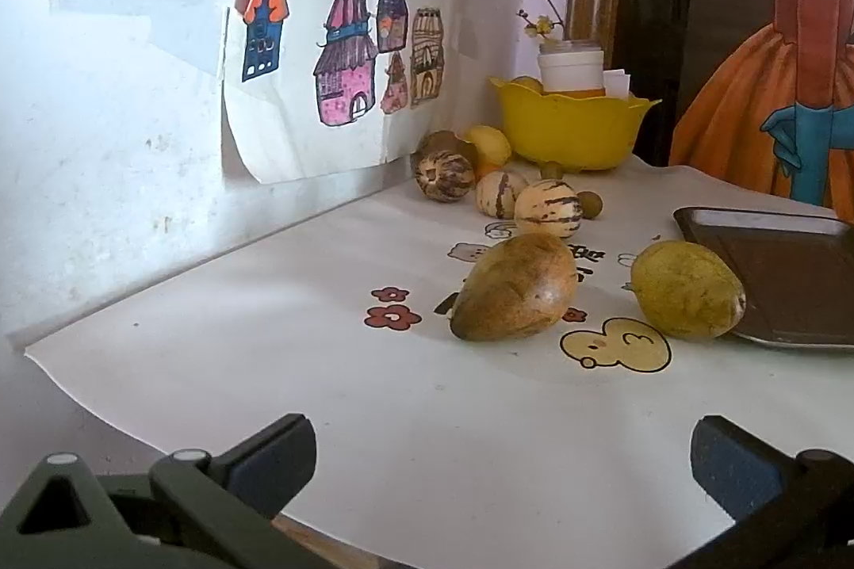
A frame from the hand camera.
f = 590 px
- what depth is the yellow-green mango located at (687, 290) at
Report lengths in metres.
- Looking through the camera, the yellow-green mango located at (687, 290) is about 0.312 m away.
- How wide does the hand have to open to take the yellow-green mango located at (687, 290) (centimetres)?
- The width of the yellow-green mango located at (687, 290) is 5.7 cm.
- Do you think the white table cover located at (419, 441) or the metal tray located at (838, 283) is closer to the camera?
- Comparing the white table cover located at (419, 441) and the metal tray located at (838, 283), the smaller distance from the camera belongs to the white table cover.
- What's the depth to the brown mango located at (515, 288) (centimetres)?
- The brown mango located at (515, 288) sits 29.3 cm from the camera.
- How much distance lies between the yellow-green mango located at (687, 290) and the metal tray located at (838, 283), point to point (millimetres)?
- Taking depth into account, the yellow-green mango located at (687, 290) and the metal tray located at (838, 283) are 227 mm apart.
